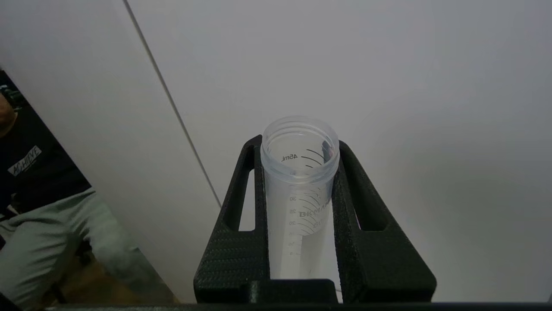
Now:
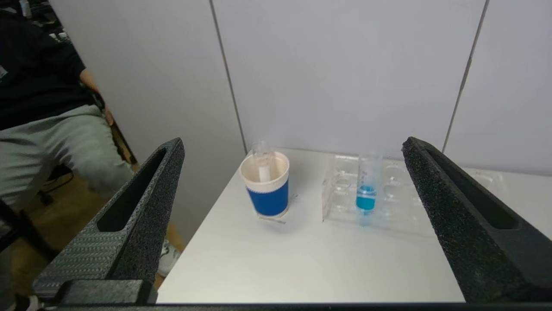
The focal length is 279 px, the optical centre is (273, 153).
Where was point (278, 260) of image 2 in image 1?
out of view
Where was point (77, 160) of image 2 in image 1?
[94, 244]
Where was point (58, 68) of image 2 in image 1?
hidden
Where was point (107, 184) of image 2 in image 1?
[121, 271]
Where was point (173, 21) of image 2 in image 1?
[150, 142]
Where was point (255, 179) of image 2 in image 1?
out of view
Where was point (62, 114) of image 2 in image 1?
[86, 191]
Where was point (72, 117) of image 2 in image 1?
[94, 193]
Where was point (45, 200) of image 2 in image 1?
[83, 260]
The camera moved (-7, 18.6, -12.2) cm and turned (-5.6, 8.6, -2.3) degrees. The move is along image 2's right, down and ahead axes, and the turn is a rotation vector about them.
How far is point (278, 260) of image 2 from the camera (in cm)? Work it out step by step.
In image 1: out of view, so can't triangulate
Depth by eye ≈ 42.3 cm
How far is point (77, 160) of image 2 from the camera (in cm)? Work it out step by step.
In image 1: (94, 244)
Lens distortion: small
With the camera's turn undone = (94, 244) rotated by (5.6, -8.6, 2.3) degrees = (31, 215)
Parallax in y = 215 − 160 = 55 px
Pixels from centre = 215 − 153 = 62 px
Depth = (focal length × move down − pixels from centre × move ahead) / parallax = (279 × 18.6 − 62 × (-12.2)) / 55 = (5189.4 − (-756.4)) / 55 = 5945.8 / 55 = 108.1 cm
